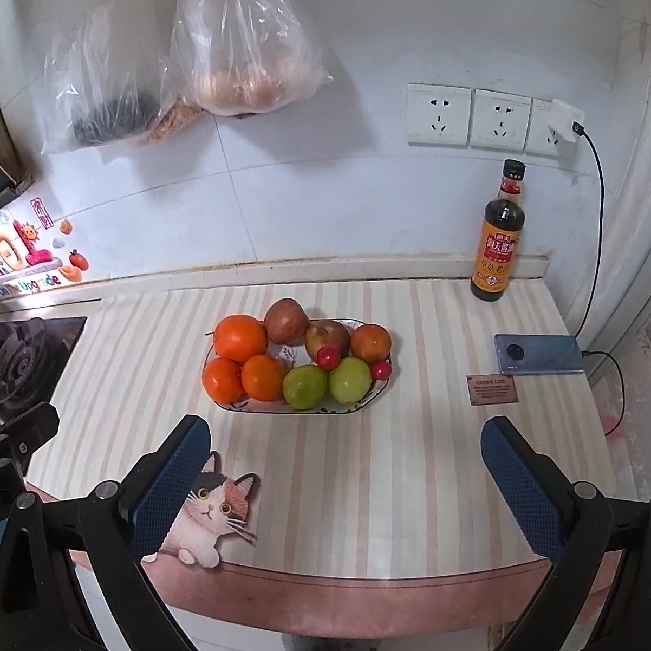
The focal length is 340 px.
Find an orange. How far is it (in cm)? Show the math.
Position in the image: (239, 335)
Edge pixels: (240, 314), (240, 363)
Size in pixels = 363 - 314 = 49 px
Real size ≈ 6.9 cm
Depth = focal length · real size / size in pixels = 340 · 6.9 / 49 = 47.9 cm
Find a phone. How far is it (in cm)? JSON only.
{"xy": [522, 355], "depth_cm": 46.4}
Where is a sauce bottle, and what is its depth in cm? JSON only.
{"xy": [504, 215], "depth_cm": 42.9}
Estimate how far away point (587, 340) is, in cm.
50.8
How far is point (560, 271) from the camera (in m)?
0.57
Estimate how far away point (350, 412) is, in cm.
41.2
